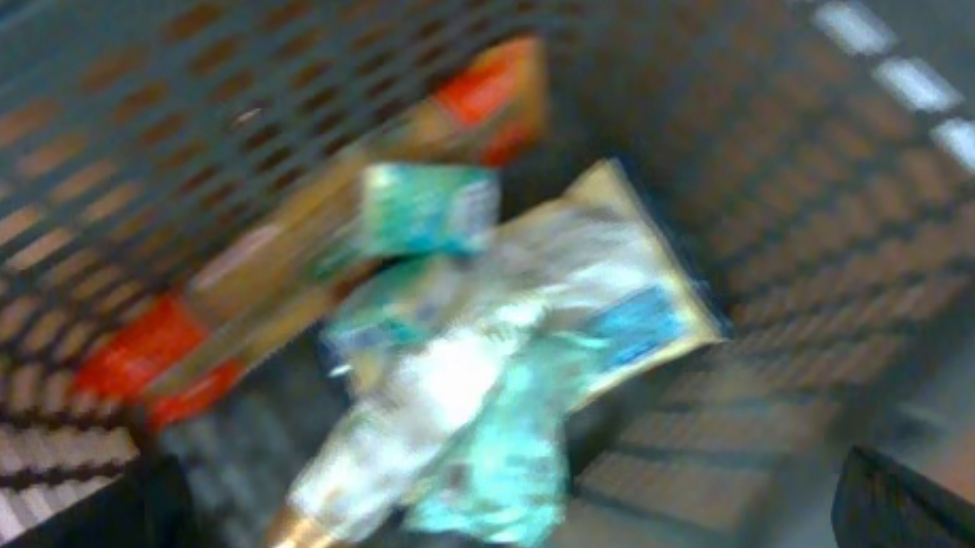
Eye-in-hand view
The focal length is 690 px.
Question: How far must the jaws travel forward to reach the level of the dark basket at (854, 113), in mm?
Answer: approximately 239 mm

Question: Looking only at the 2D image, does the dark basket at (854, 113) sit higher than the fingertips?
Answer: yes

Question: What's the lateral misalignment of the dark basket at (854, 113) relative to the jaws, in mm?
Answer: right 152 mm

